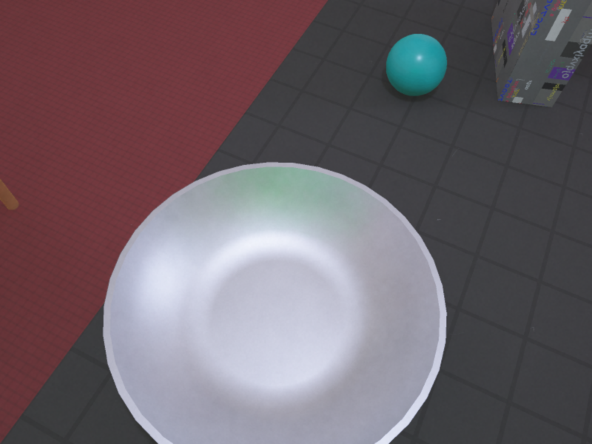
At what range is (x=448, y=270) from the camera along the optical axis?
0.288 meters

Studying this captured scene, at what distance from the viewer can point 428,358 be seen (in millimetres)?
229

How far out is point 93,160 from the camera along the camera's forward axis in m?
1.352

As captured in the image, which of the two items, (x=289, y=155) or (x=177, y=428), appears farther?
(x=289, y=155)

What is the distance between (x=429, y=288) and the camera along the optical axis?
0.813ft

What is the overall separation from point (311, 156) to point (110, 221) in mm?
1037

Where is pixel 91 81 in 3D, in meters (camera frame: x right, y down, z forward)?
(-0.599, -0.412, 1.505)

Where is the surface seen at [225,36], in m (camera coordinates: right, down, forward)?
(-0.223, -0.585, 1.624)

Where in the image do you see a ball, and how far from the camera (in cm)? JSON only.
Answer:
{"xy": [416, 64], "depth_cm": 32.7}

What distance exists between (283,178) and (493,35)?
22.3 centimetres

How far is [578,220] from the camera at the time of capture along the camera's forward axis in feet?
1.010

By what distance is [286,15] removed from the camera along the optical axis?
5.530ft

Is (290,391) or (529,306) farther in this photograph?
(529,306)

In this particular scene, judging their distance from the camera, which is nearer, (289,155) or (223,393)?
(223,393)

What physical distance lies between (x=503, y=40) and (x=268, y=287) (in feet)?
0.808

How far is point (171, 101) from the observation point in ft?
4.827

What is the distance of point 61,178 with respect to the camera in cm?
131.8

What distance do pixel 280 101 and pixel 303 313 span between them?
0.513 ft
